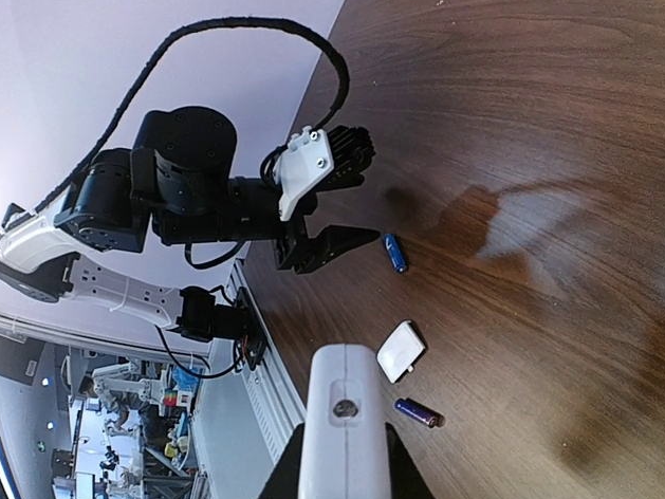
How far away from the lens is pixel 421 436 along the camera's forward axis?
0.258m

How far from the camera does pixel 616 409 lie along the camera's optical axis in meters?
0.140

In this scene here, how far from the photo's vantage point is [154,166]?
0.701ft

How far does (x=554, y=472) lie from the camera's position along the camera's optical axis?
158 mm

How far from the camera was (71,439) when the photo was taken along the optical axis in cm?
304.1

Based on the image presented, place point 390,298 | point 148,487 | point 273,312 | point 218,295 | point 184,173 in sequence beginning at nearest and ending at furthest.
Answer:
point 184,173 → point 390,298 → point 273,312 → point 218,295 → point 148,487

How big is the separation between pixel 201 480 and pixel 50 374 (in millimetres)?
4352

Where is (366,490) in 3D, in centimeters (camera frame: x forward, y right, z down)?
(5.4, 0.6, 4.3)

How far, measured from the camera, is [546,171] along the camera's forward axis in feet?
0.701

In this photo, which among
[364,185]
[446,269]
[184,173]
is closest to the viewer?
[184,173]

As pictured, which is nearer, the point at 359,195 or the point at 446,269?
the point at 446,269

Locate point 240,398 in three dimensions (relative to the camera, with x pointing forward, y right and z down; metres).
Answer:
(0.616, -0.172, 0.277)

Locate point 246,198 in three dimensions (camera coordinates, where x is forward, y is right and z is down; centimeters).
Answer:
(28.7, -7.0, -4.2)

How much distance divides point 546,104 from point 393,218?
183 millimetres

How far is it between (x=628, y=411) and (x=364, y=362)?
17.2 cm

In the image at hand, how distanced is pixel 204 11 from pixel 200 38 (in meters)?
0.061

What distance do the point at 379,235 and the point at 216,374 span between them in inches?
23.06

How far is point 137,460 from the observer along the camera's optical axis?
2.760 m

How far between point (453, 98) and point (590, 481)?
32.7 centimetres

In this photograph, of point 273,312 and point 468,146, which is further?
point 273,312

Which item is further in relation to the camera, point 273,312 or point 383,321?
point 273,312

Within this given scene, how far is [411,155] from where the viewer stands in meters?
0.348

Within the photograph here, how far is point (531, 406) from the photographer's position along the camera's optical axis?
7.39 inches
